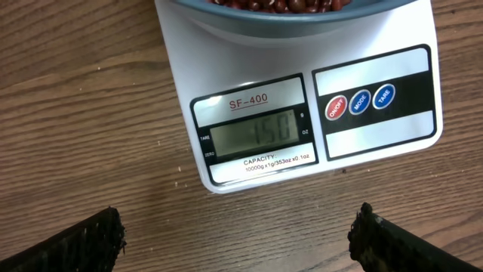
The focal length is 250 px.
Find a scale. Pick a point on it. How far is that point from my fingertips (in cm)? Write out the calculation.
Where the fingertips would meet: at (240, 223), depth ≈ 9.5 cm
Scale: at (306, 106), depth ≈ 14.6 cm
Forward = object depth - fingertip depth = 14.6 - 9.5 = 5.1 cm
Right of the fingertips ≈ 3.9 cm
Down from the fingertips ≈ -5.2 cm
Distance = √(forward² + right² + down²) = √(5.1² + 3.9² + (-5.2)²) = 8.3 cm
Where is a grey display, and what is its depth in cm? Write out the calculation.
Pixel: (269, 131)
Opposite edges: (215, 144), (295, 125)
Span in pixels = √((295 - 215)² + (144 - 125)²) = 82 px
Real span ≈ 5.0 cm
Distance from the camera = focal length × real span / span in pixels = 250 × 5.0 / 82 = 15.2 cm
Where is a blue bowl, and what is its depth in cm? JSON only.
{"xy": [279, 23], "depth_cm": 6.4}
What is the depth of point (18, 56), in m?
0.17
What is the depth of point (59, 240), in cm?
6.7
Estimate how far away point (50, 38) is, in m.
0.17
